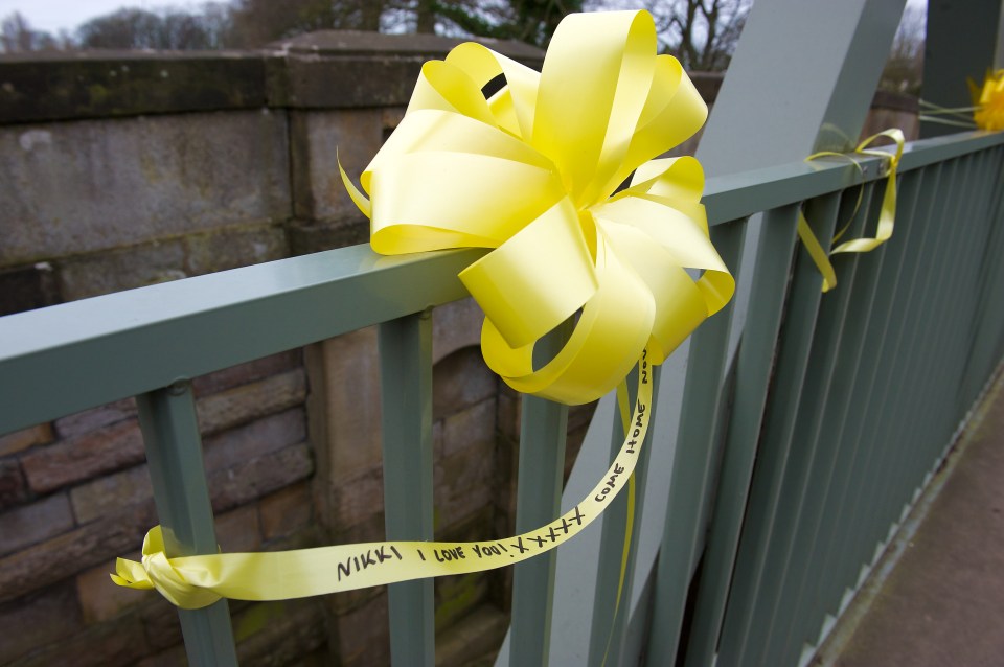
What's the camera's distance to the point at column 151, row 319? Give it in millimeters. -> Depth: 450 mm.
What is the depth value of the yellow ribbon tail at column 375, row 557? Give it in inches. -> Looks like 20.4 in.
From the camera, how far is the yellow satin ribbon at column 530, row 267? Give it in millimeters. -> Its depth is about 503 mm.
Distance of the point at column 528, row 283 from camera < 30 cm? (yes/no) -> No
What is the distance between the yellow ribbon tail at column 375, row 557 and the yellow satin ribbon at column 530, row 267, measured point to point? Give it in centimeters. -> It's about 16.4 cm.
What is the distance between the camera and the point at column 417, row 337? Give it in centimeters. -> Approximately 53.1 cm.
